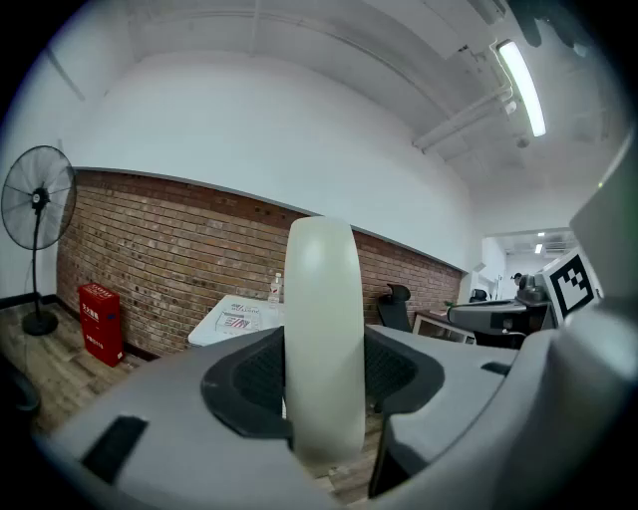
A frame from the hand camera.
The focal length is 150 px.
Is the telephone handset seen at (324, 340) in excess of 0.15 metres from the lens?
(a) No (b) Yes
(a) No
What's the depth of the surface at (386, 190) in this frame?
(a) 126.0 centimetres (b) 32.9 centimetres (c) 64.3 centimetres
(a) 126.0 centimetres
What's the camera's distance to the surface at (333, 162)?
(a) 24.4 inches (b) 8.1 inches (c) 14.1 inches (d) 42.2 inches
(d) 42.2 inches
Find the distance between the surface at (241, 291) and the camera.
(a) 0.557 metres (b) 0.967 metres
(b) 0.967 metres
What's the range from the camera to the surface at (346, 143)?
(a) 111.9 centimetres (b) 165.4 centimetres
(a) 111.9 centimetres
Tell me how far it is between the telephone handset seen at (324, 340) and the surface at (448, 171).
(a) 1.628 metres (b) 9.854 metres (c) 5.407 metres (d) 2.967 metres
(d) 2.967 metres
